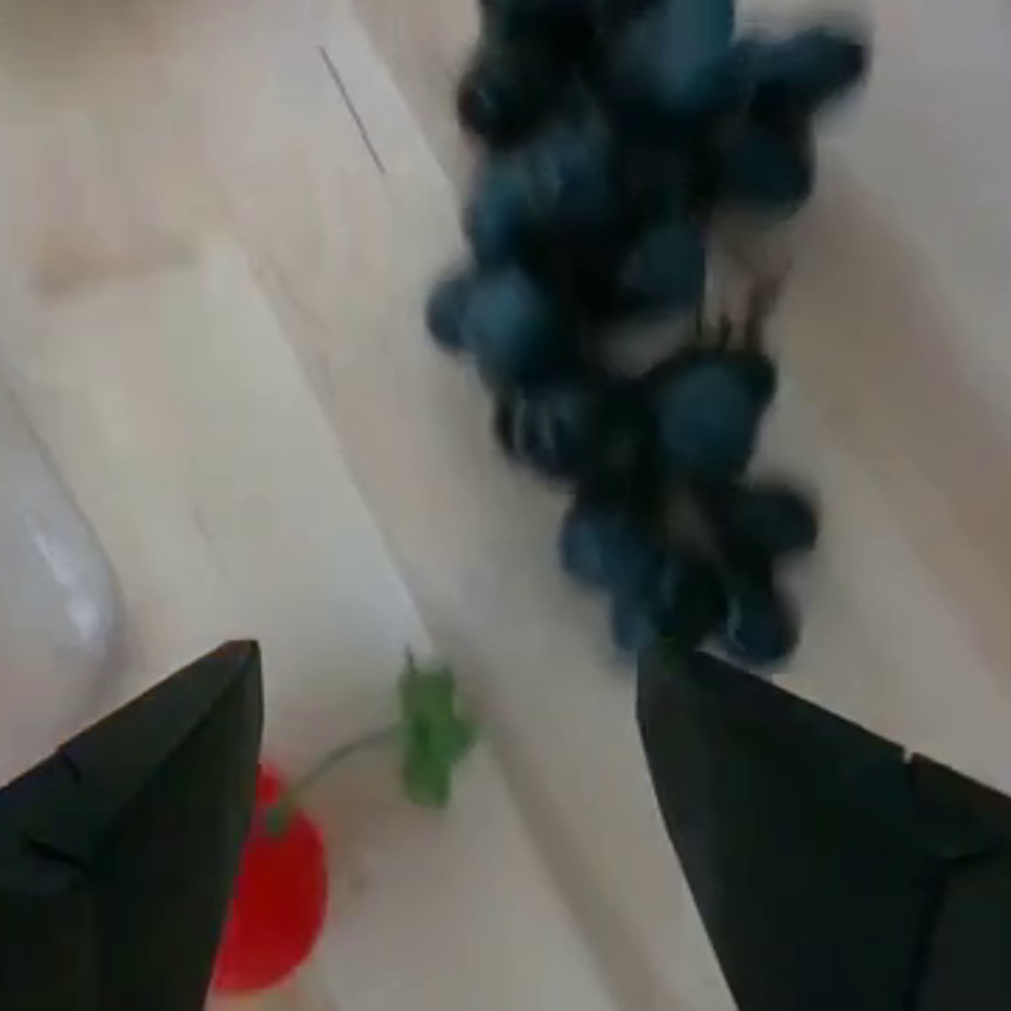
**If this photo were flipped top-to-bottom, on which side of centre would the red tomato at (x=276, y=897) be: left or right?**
Left

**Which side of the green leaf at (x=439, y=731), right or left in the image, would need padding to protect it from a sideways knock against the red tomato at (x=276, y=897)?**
Left

